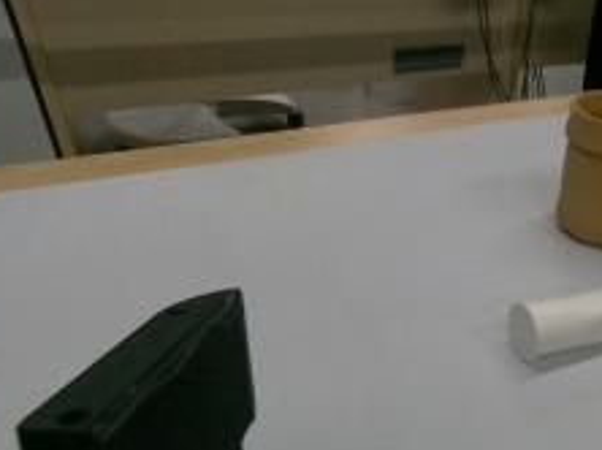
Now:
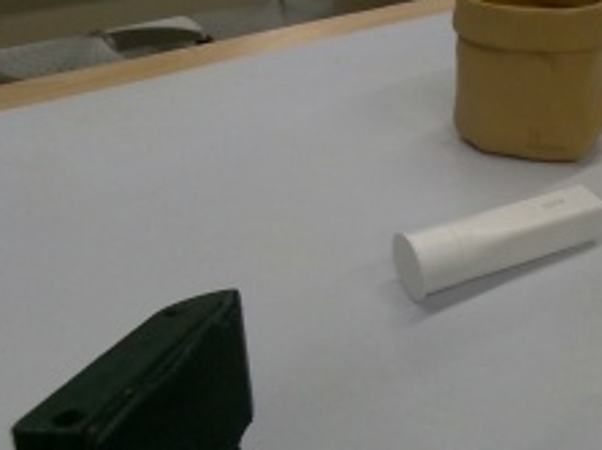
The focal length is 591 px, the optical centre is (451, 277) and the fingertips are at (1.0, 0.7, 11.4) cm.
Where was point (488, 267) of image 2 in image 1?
[590, 339]
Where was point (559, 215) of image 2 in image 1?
out of view
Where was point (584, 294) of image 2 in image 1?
out of view
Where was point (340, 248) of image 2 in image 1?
[458, 311]
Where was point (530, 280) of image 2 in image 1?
out of view
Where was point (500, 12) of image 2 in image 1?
out of view
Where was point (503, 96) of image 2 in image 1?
out of view
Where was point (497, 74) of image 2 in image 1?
[601, 177]
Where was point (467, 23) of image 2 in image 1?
[579, 133]
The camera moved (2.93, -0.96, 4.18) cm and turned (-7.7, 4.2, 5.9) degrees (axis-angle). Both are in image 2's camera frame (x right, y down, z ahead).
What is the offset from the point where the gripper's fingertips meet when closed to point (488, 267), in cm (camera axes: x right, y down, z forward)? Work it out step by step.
In image 1: (590, 339)
Lens distortion: small
Without the rotation = (590, 339) rotated by (7.7, -4.2, -5.9) degrees = (546, 247)
Parallax in x = 546 − 488 = 58 px
Pixels from centre = 546 − 451 = 95 px
Depth = (focal length × move right − pixels from centre × move ahead) / parallax = (591 × 2.93 − 95 × 4.18) / 58 = (1731.63 − 397.1) / 58 = 1334.53 / 58 = 23.0 cm
Right of the camera = (x − centre x) × depth / focal length = (488 − 451) × 23.0 / 591 = 1.4 cm
Down from the camera = (y − centre y) × depth / focal length = (267 − 277) × 23.0 / 591 = -0.4 cm
From the fingertips = (right, down, depth) − fingertips = (1.4, -0.4, 23.0) − (1.0, 0.7, 11.4) = (0.4, -1.1, 11.6) cm
Between the fingers? no
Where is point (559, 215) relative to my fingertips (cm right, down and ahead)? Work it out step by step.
In image 1: out of view, so can't triangulate
Depth by eye ≈ 24.3 cm
Right of the camera = (x − centre x) × depth / focal length = (559 − 451) × 24.3 / 591 = 4.4 cm
Down from the camera = (y − centre y) × depth / focal length = (215 − 277) × 24.3 / 591 = -2.5 cm
From the fingertips = (right, down, depth) − fingertips = (4.4, -2.5, 24.3) − (1.0, 0.7, 11.4) = (3.4, -3.2, 12.9) cm
Between the fingers? no
